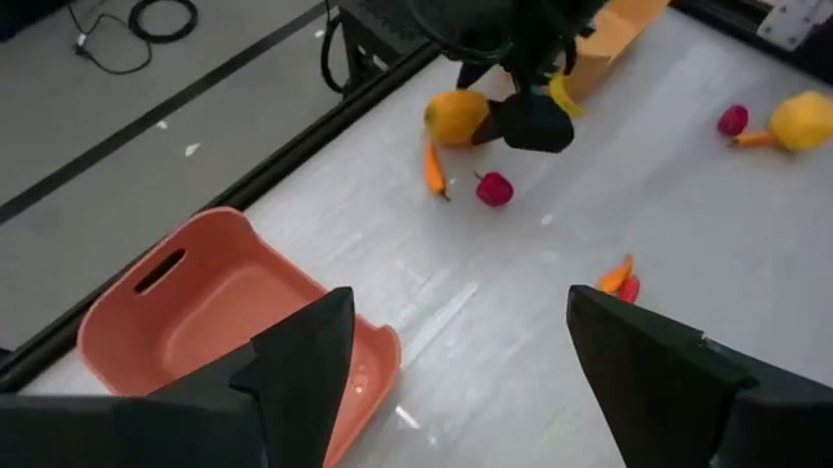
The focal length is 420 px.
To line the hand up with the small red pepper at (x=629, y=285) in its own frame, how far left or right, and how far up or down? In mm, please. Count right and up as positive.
[181, -117]

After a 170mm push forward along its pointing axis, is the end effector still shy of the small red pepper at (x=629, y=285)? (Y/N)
Y

